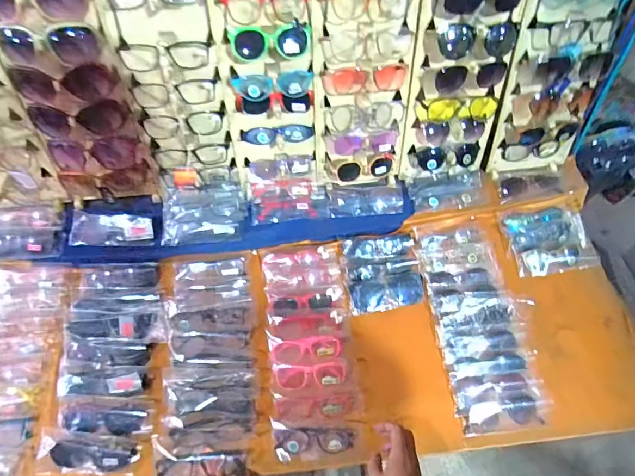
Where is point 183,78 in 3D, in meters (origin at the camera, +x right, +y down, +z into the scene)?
(-0.221, -0.263, 0.648)

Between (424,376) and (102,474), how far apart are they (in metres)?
0.546

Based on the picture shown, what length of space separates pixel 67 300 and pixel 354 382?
0.546 m

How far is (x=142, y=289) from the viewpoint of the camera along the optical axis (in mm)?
738

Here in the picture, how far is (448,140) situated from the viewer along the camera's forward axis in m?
0.761

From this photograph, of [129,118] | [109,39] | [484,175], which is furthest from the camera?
[484,175]

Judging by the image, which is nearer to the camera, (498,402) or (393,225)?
(498,402)

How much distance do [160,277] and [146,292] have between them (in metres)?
0.037

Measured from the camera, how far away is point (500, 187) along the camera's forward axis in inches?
32.05

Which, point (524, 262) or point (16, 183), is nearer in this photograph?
point (16, 183)

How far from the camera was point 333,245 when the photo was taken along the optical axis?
80.2cm

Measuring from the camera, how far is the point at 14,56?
0.572m

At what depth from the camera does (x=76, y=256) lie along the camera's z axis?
2.413 ft

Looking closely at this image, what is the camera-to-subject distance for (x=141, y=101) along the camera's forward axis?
25.72 inches

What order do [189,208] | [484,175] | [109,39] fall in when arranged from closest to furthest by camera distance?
[109,39] → [189,208] → [484,175]

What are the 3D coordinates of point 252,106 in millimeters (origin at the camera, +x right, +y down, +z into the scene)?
(-107, -217, 652)

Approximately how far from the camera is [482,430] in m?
0.639

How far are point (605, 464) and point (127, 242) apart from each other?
4.718 ft

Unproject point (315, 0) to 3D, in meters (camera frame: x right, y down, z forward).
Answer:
(-0.003, -0.360, 0.597)

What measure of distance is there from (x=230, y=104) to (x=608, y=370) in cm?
86.2

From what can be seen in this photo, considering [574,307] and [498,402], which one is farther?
[574,307]

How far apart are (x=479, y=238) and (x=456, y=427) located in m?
0.375

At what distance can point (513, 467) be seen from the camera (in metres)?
1.161
